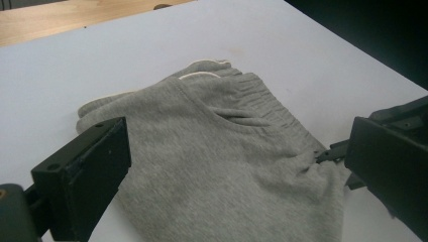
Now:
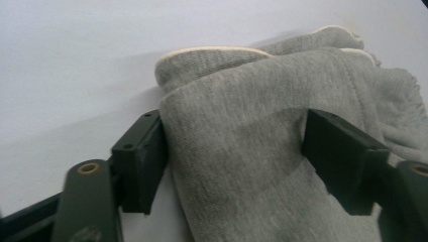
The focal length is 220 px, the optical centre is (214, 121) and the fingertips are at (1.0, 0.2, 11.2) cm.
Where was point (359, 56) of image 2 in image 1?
[200, 75]
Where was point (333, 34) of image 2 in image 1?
[196, 66]
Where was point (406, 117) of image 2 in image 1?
[243, 101]
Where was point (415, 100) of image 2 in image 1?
[256, 89]
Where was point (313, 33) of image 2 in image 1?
[182, 69]
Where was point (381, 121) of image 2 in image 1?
[225, 106]
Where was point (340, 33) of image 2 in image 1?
[203, 64]
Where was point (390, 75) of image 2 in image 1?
[218, 81]
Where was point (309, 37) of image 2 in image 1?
[179, 72]
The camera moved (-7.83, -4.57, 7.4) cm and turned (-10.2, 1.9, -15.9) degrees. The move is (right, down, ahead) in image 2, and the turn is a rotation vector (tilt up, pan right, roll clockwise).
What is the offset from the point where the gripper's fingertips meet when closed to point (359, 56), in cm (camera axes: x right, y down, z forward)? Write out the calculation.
In image 1: (200, 75)
Lens distortion: small
With the camera's turn undone = (200, 75) rotated by (10.2, -1.9, 15.9) degrees = (211, 29)
Disparity in x = 211 - 359 = -148 px
Pixels from centre = 211 - 214 = -3 px
Depth = (focal length * move right - pixels from centre * move ahead) / disparity = (220 * (-7.83) - (-3) * 7.4) / (-148) = (-1722.6 - (-22.2)) / (-148) = -1700.4 / (-148) = 11.5 cm
Right of the camera = (x - centre x) * depth / focal length = (359 - 214) * 11.5 / 220 = 7.6 cm
Down from the camera = (y - centre y) * depth / focal length = (56 - 121) * 11.5 / 220 = -3.4 cm
From the fingertips = (right, down, depth) - fingertips = (7.6, -3.4, 11.5) - (1.0, 0.2, 11.2) = (6.6, -3.6, 0.3) cm
Would the fingertips close on that exact spot? no
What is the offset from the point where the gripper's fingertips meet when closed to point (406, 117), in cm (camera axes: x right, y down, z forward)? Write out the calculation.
In image 1: (243, 101)
Lens distortion: small
With the camera's turn undone = (243, 101) rotated by (10.2, -1.9, 15.9) degrees = (246, 69)
Disparity in x = 246 - 406 = -160 px
Pixels from centre = 246 - 214 = 32 px
Depth = (focal length * move right - pixels from centre * move ahead) / disparity = (220 * (-7.83) - 32 * 7.4) / (-160) = (-1722.6 - 236.8) / (-160) = -1959.4 / (-160) = 12.2 cm
Right of the camera: about 10.8 cm
Down from the camera: about -0.2 cm
From the fingertips = (right, down, depth) - fingertips = (10.8, -0.2, 12.2) - (1.0, 0.2, 11.2) = (9.8, -0.4, 1.0) cm
Would the fingertips close on that exact spot? no
